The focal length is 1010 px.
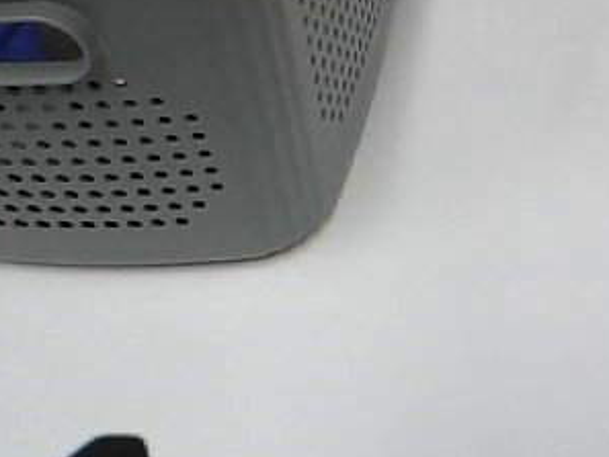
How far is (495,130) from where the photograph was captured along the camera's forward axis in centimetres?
50.3

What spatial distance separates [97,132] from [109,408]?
0.115 meters

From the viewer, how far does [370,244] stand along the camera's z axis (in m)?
0.467

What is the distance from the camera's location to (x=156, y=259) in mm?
467

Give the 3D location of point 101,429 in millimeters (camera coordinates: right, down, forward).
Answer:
(-82, 82, 427)

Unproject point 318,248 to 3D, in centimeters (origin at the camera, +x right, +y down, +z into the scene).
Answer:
(0.7, 0.9, 47.0)

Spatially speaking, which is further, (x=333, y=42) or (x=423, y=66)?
(x=423, y=66)

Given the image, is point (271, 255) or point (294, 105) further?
point (271, 255)

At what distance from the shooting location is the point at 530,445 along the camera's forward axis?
1.270ft

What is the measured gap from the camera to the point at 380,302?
17.51 inches

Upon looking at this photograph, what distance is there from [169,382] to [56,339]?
59 millimetres

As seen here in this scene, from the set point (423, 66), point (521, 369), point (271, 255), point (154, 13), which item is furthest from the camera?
point (423, 66)

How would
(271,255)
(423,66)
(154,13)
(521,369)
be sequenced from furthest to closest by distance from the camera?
(423,66) > (271,255) > (521,369) > (154,13)

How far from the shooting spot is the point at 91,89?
390 mm

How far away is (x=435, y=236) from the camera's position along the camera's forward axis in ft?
1.521

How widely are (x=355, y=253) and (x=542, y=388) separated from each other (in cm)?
11.0

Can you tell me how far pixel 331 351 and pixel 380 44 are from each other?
0.185 meters

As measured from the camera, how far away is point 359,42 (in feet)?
1.618

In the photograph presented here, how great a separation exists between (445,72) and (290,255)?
14.2 centimetres

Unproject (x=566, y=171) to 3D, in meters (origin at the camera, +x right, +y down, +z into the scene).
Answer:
(0.126, -0.028, 0.477)

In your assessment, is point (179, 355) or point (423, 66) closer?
point (179, 355)

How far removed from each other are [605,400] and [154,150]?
20.6 centimetres

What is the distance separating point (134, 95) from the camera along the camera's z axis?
39.0cm
